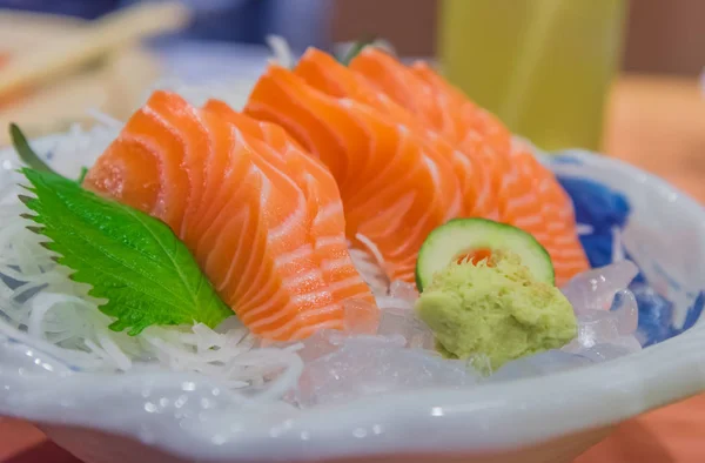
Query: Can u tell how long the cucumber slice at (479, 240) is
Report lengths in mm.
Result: 37 mm.
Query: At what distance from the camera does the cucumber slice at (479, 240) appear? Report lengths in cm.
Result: 33.1 cm.
